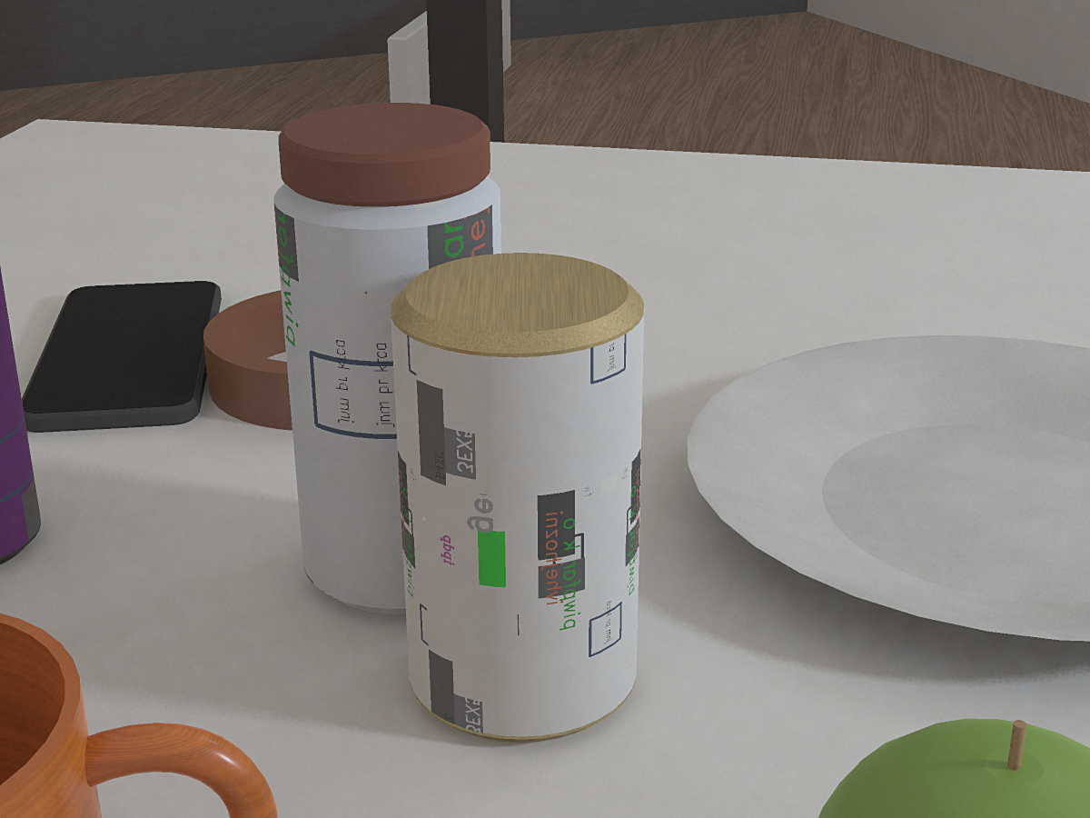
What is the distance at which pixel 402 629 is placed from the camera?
489 millimetres

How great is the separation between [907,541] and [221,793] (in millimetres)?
276

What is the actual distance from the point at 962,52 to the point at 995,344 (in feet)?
11.24

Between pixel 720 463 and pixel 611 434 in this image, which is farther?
pixel 720 463

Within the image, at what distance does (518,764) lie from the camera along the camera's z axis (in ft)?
1.40

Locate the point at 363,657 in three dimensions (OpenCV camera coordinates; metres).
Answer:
(-0.054, 0.075, 0.475)

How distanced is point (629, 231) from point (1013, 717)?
1.434 ft

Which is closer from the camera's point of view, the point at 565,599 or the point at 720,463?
the point at 565,599

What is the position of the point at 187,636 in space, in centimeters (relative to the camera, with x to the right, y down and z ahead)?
(-11.0, 7.0, 48.6)

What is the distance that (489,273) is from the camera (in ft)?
1.39

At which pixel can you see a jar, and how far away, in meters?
[339,291], 0.447 meters

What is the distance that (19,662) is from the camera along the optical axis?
0.35 meters

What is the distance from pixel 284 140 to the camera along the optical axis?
449mm

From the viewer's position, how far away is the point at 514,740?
0.43 meters

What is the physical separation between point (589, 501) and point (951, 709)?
0.13m

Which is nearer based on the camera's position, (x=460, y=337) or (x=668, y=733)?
(x=460, y=337)

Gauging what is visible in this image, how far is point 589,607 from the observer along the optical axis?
0.42 m

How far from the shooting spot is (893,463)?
579 millimetres
